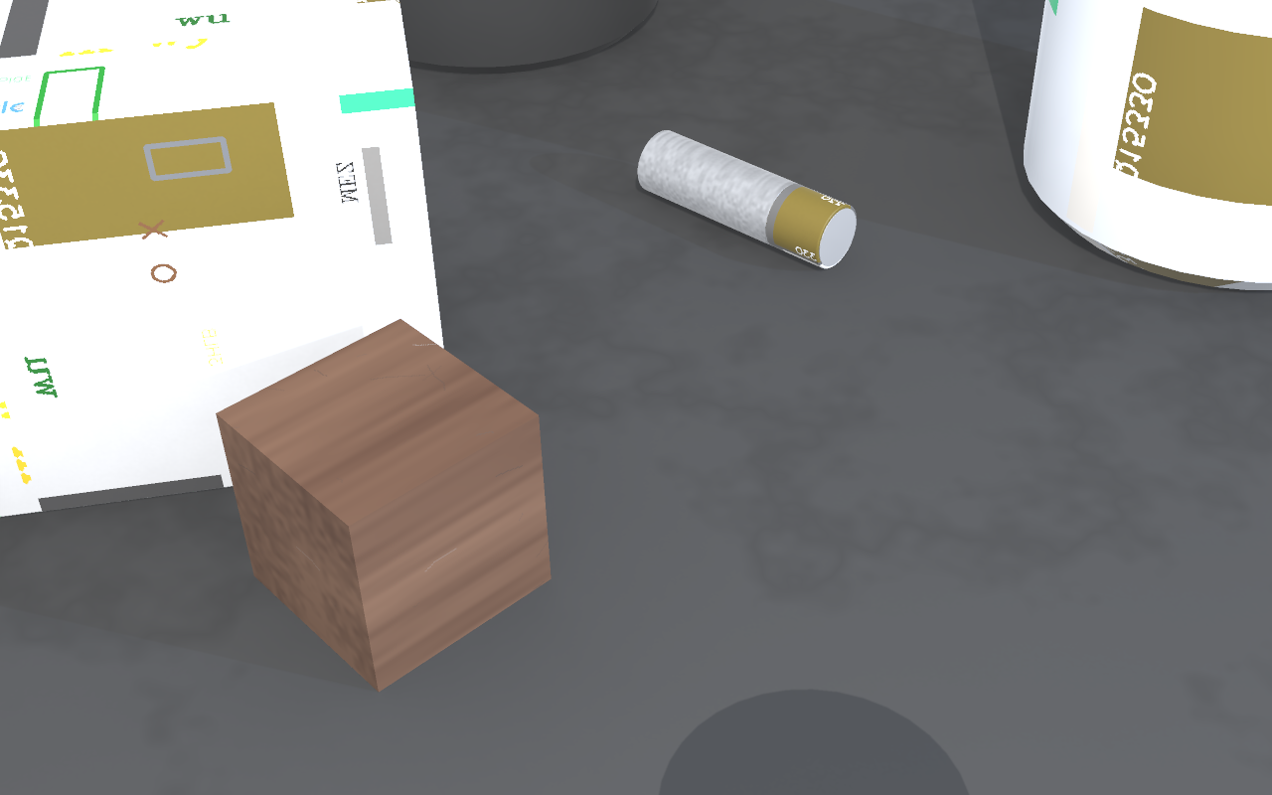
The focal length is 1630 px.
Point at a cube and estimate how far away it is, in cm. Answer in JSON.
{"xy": [390, 498], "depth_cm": 23.8}
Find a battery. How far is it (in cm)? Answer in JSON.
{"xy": [747, 199], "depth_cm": 34.5}
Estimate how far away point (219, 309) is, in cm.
27.0
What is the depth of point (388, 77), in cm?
25.2
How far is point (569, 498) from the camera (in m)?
0.290
